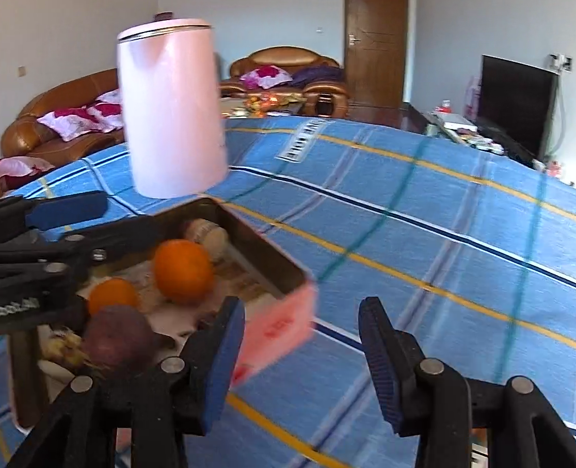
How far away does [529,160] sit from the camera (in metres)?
1.160

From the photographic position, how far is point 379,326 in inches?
3.90

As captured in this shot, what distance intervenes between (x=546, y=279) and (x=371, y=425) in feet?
0.713

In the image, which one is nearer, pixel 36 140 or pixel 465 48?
pixel 36 140

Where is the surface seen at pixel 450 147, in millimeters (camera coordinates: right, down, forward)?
(194, -102, 335)

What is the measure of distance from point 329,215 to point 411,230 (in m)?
0.086

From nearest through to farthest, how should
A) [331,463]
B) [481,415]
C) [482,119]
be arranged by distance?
[481,415] < [331,463] < [482,119]

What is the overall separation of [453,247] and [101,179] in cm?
46.1

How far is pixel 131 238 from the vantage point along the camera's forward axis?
13.3 cm

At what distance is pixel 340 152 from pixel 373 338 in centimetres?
31.9

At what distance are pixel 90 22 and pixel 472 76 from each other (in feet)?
12.381

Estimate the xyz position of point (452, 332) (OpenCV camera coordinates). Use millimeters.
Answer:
(116, 71, 196)

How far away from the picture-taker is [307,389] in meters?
0.172

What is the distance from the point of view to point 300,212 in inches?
13.18

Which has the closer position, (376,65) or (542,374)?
(542,374)

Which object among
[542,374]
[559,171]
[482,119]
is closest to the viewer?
[542,374]

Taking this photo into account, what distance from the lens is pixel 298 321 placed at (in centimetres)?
18.9

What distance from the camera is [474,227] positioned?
0.916ft

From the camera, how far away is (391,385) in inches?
2.96

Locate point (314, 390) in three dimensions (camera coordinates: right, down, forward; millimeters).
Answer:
(15, 93, 172)

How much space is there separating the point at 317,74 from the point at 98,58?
2492 mm

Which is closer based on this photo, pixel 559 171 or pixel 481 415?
pixel 481 415

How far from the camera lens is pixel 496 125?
1.500 meters
